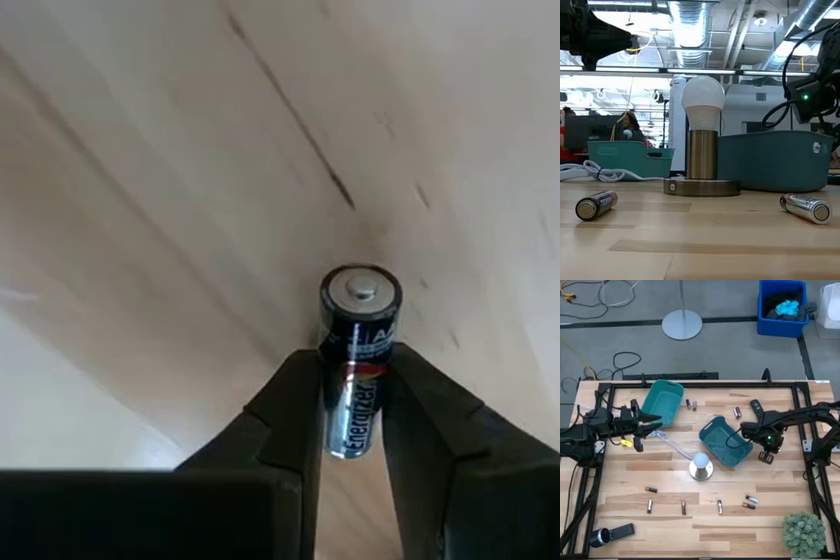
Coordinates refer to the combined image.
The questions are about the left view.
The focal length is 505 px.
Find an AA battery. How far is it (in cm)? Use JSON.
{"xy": [355, 357], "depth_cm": 8.9}
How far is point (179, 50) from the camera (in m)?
0.069
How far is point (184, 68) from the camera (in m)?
0.071
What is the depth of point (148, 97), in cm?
7.2
